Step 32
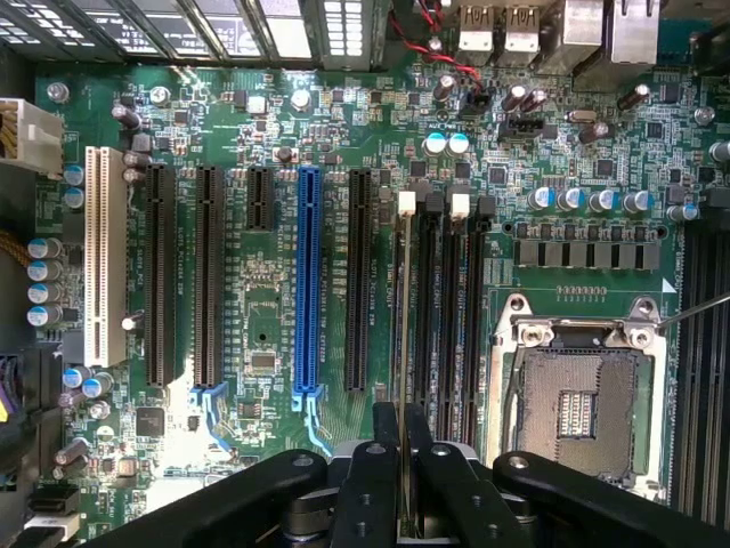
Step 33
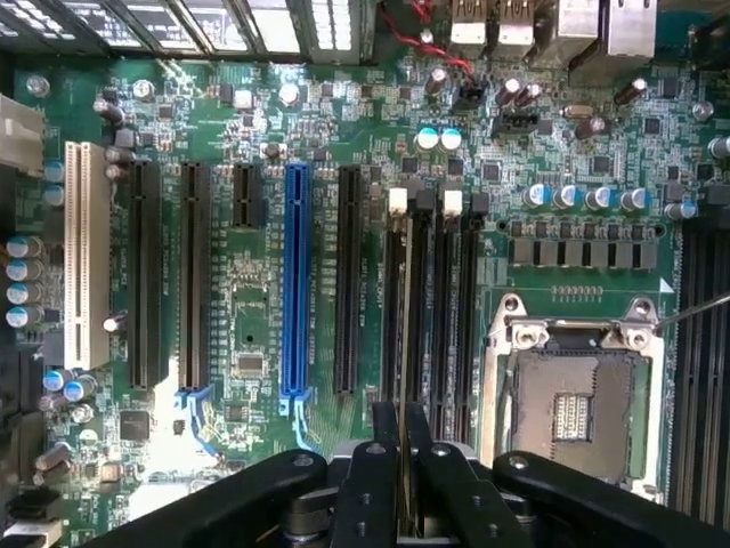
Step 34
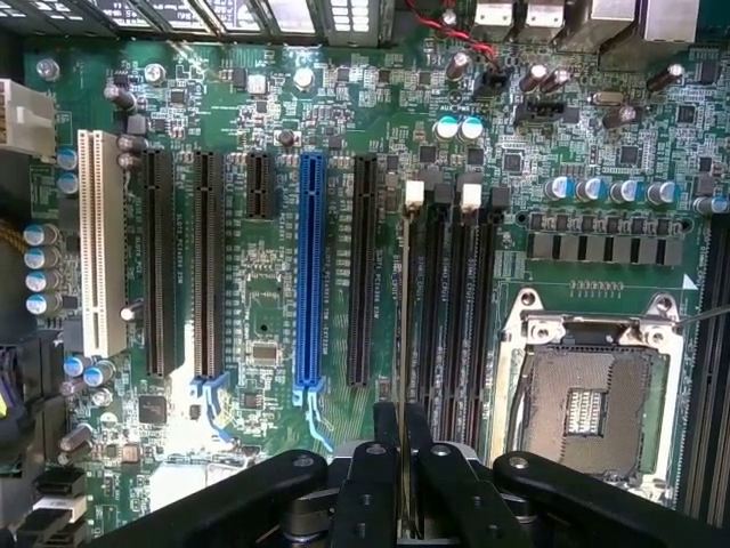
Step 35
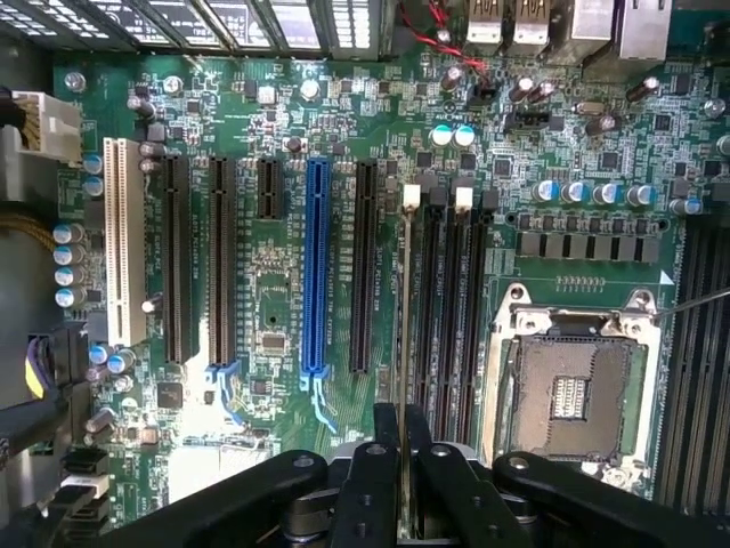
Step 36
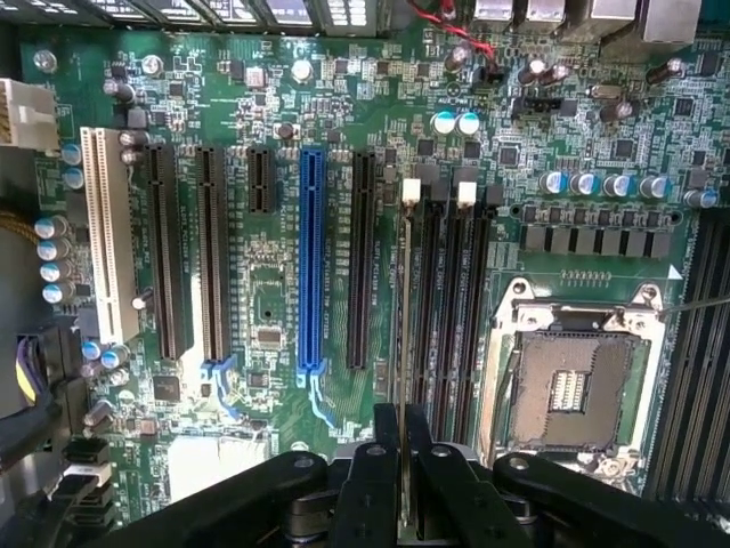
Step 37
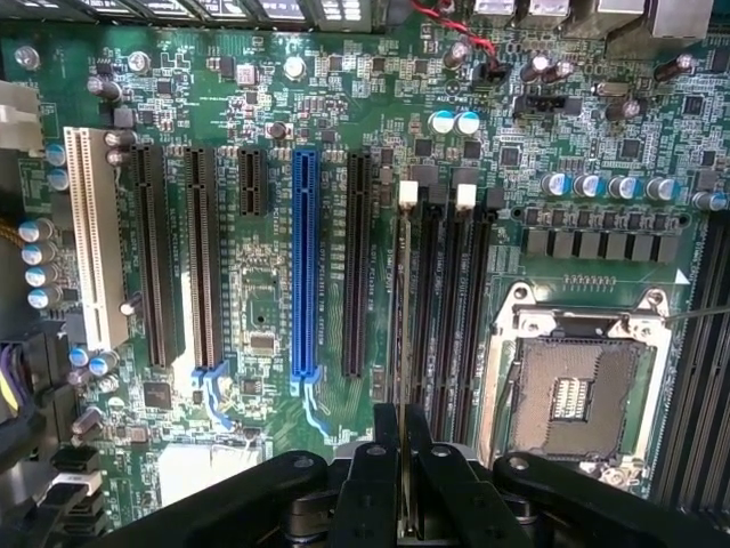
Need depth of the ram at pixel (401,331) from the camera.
~18.7cm
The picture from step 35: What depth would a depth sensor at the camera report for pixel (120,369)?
~19.7cm
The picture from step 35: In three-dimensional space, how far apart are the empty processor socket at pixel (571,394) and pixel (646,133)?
~11.8cm
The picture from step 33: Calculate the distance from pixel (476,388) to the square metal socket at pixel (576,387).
~4.2cm
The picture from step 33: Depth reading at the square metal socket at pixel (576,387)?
~18.6cm
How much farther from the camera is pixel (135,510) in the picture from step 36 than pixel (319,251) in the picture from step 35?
3.1cm
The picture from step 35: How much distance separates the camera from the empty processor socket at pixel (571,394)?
~20.2cm
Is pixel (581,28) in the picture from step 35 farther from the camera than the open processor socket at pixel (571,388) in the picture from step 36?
No
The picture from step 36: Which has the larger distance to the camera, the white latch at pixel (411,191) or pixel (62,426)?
Pixel (62,426)
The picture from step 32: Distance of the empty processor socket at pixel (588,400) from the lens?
~19.2cm
